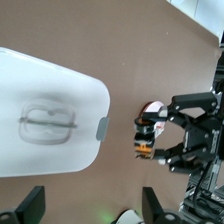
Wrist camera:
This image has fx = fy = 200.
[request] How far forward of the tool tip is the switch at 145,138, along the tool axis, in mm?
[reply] The switch at 145,138 is 169 mm ahead.
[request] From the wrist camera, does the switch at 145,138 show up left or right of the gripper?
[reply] I'm going with right.
